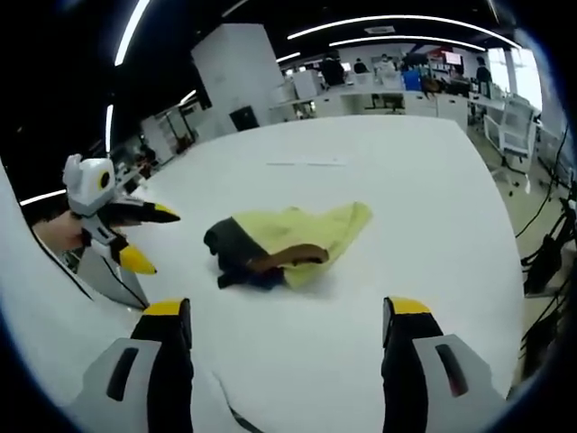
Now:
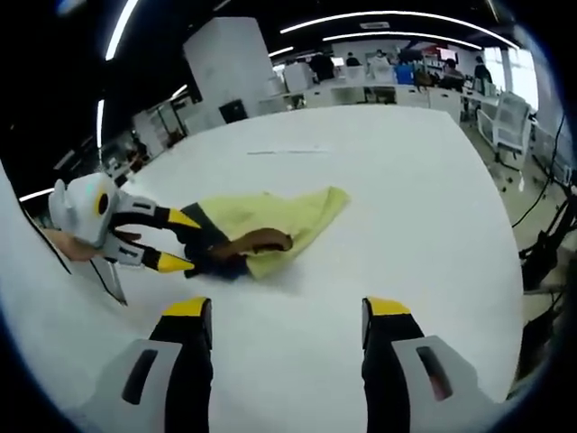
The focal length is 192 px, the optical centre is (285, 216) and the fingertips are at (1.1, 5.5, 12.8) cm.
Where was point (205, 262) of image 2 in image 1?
[240, 272]
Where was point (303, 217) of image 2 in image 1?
[333, 232]
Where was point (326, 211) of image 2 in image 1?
[352, 225]
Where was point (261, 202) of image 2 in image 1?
[295, 218]
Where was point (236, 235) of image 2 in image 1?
[275, 249]
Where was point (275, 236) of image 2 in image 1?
[314, 251]
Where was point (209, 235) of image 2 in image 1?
[247, 249]
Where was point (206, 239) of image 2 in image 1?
[244, 252]
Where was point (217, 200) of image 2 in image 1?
[252, 216]
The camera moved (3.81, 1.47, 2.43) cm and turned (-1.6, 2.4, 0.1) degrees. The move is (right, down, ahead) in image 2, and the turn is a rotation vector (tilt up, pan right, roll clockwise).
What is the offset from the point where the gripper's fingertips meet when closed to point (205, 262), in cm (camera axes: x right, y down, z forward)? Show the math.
Match in image 1: (240, 272)
Lens distortion: too large to triangulate
Depth by eye ≈ 27.5 cm
Right of the camera ≈ -12.6 cm
Down from the camera ≈ 7.1 cm
From the fingertips = (right, down, depth) − fingertips = (-12.6, 7.1, 27.5) − (1.1, 5.5, 12.8) = (-13.7, 1.6, 14.7) cm
Between the fingers? no
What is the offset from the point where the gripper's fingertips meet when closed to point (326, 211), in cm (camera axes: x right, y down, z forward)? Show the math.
Match in image 1: (352, 225)
Lens distortion: too large to triangulate
Depth by eye ≈ 30.0 cm
Right of the camera ≈ 6.5 cm
Down from the camera ≈ -0.9 cm
From the fingertips = (right, down, depth) − fingertips = (6.5, -0.9, 30.0) − (1.1, 5.5, 12.8) = (5.4, -6.4, 17.2) cm
Between the fingers? no
